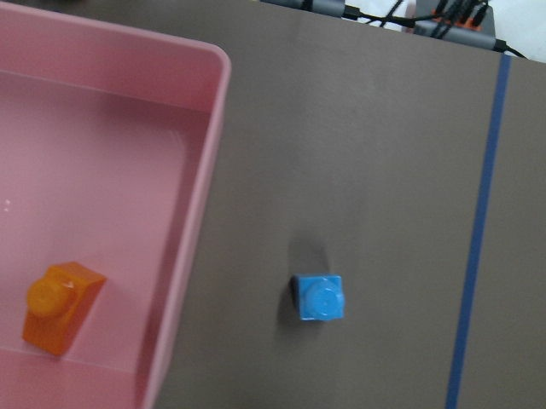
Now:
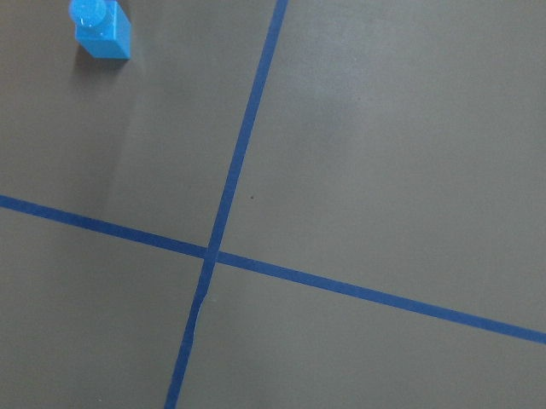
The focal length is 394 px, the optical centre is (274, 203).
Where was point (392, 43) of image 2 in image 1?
out of view
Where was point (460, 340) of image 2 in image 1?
out of view
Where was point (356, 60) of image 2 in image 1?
out of view
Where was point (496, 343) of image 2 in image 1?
out of view
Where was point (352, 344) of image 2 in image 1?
out of view
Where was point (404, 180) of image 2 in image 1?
out of view
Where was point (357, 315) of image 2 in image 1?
out of view
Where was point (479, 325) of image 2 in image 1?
out of view
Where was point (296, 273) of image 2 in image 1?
out of view
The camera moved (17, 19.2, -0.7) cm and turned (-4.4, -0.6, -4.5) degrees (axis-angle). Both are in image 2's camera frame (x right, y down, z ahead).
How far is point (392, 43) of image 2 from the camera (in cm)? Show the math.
Same point in image 1: out of view, so can't triangulate
Estimated depth: about 35.7 cm
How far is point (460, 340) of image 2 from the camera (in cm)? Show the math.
Same point in image 1: out of view, so can't triangulate
Estimated depth: about 35.5 cm
